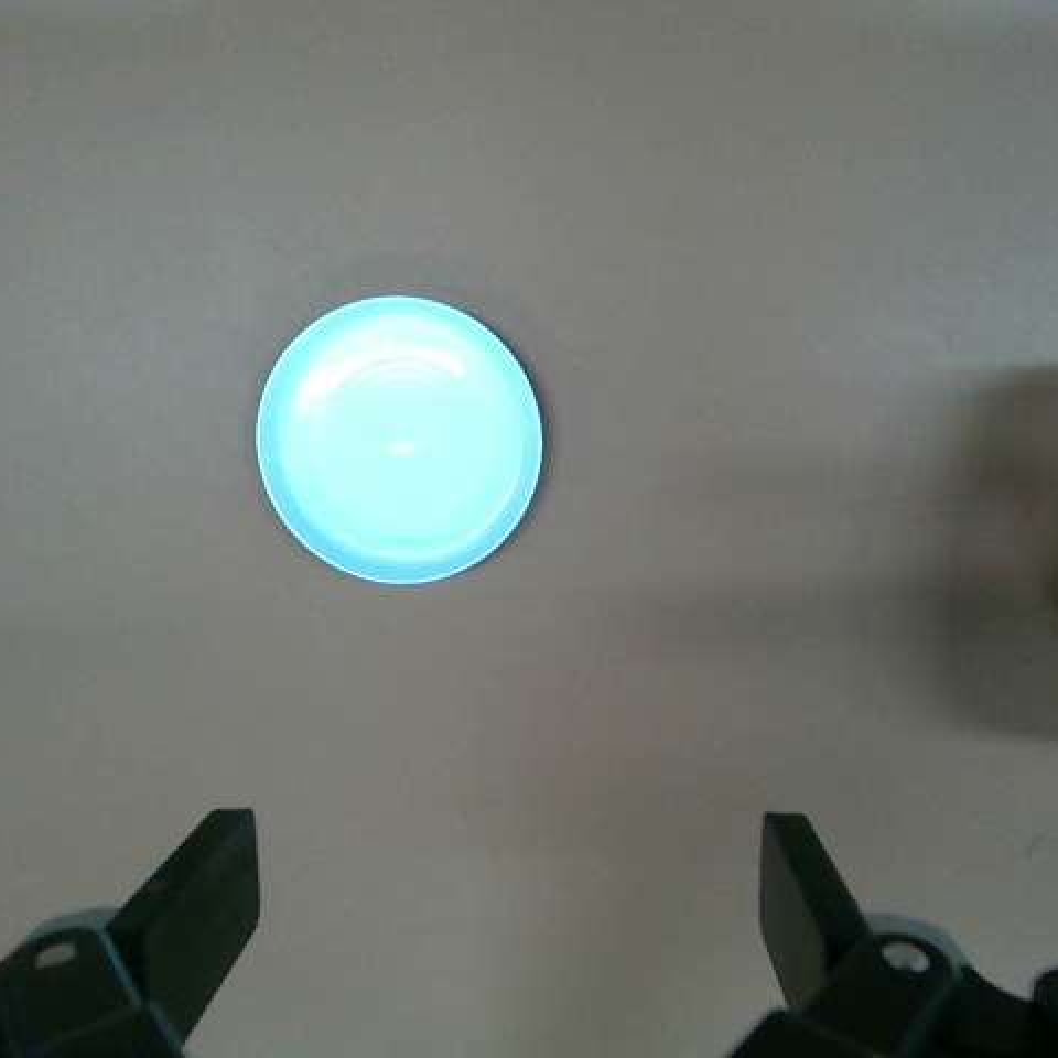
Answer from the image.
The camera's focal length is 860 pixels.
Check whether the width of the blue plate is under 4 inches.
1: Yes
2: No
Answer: 2
